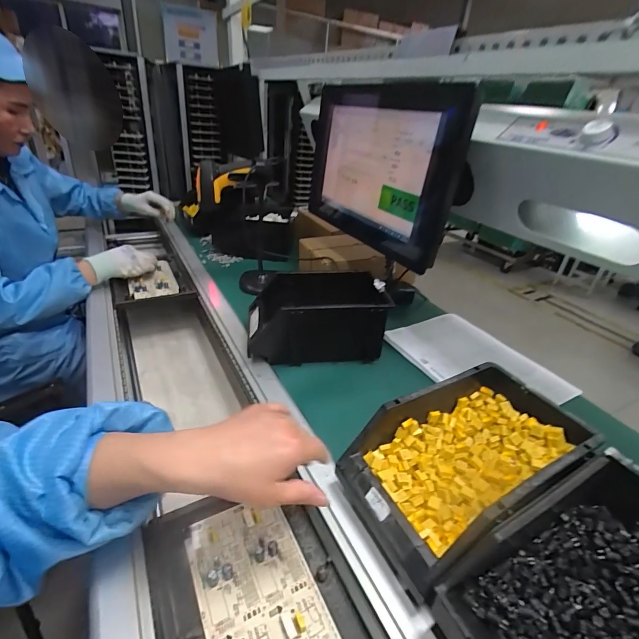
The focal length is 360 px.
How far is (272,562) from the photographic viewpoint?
370mm

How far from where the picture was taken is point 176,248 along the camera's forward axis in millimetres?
1055

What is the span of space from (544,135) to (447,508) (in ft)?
1.572

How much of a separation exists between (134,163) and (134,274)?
73.6 centimetres

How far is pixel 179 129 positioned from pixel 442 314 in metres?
1.242

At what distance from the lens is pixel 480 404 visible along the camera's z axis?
1.573ft

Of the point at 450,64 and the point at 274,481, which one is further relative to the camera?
the point at 450,64

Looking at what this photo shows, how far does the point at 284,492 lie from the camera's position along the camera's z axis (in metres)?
0.314

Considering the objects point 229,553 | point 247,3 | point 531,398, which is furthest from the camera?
point 247,3

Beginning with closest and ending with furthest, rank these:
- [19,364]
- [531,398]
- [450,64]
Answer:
1. [531,398]
2. [450,64]
3. [19,364]

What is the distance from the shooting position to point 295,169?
1800 mm

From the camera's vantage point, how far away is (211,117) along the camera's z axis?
1358 mm

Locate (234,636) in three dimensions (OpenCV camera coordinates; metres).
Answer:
(-0.074, 0.278, 0.318)

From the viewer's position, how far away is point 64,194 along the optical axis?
1009mm

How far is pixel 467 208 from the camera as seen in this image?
0.653 m

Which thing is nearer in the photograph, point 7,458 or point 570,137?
point 7,458

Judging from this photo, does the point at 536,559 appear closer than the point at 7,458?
No

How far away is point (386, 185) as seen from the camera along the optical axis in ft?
2.082

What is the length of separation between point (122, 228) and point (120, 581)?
4.967 ft

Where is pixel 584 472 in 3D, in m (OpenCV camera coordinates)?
(0.254, 0.146, 0.348)

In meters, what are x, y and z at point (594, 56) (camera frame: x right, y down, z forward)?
(0.332, -0.317, 0.438)

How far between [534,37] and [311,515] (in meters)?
0.693

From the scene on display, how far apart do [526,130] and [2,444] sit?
690 mm
